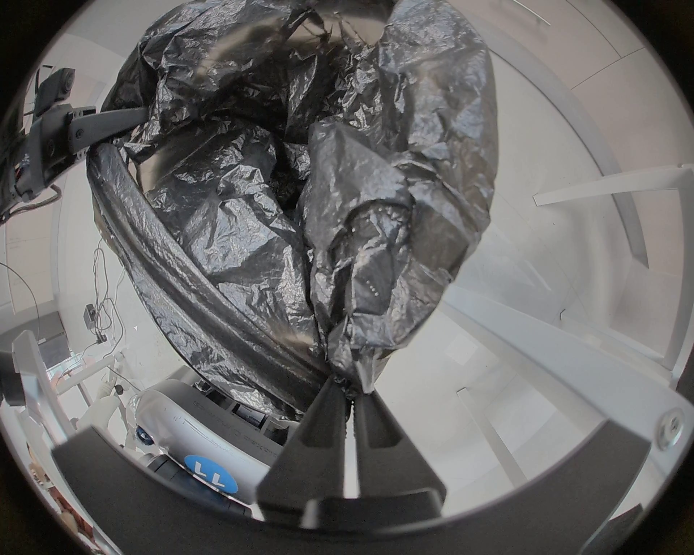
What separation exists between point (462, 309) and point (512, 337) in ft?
0.60

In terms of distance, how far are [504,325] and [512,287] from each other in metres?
0.09

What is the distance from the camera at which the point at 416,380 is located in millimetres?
386

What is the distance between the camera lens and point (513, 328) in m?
0.35

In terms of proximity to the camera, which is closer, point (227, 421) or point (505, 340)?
point (227, 421)

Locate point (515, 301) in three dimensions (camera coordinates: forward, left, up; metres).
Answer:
(0.341, -0.390, -0.057)

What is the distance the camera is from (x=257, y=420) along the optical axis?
272 mm

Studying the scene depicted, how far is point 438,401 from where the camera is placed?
0.40m

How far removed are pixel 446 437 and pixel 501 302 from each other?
1.427 feet

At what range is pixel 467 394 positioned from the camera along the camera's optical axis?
1.260ft

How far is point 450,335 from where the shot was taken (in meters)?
0.36

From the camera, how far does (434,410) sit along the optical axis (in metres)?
0.40

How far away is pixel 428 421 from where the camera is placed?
40.8cm

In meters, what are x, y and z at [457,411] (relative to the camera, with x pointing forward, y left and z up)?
(0.398, -0.304, -0.368)

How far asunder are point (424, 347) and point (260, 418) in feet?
1.18

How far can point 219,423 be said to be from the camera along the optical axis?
0.702 feet

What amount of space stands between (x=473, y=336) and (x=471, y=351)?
1.57 inches

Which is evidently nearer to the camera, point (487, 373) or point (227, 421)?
point (227, 421)

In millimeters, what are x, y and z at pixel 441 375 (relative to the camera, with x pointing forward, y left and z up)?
(381, -223, -230)

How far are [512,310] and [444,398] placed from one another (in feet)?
0.90
